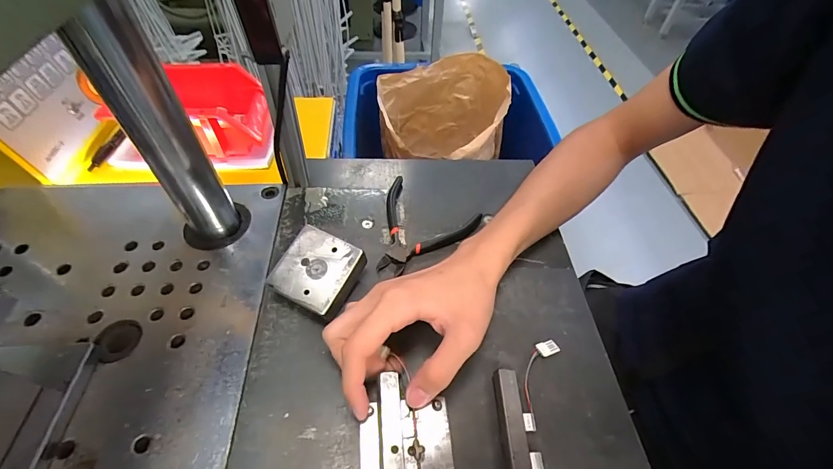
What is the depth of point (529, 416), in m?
0.29
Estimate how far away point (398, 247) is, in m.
0.38
